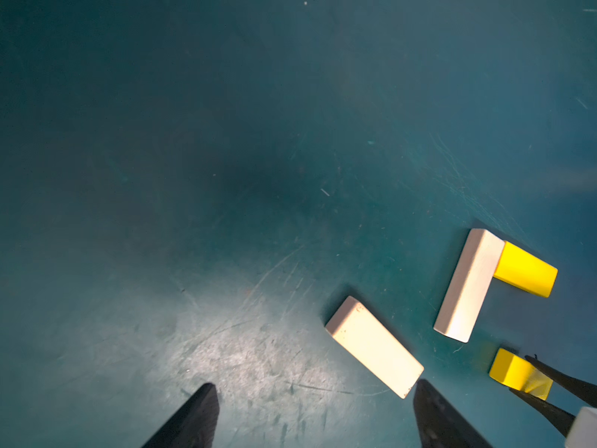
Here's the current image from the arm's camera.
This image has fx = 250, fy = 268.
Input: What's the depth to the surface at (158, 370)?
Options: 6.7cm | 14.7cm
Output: 14.7cm
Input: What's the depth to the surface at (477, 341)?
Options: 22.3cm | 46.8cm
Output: 22.3cm
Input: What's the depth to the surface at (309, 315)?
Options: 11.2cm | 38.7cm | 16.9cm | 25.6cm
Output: 16.9cm
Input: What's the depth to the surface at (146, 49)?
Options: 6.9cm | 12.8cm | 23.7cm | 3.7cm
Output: 12.8cm
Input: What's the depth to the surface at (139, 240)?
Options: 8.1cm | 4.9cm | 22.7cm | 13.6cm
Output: 13.6cm
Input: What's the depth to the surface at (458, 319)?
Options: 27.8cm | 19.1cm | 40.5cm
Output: 19.1cm
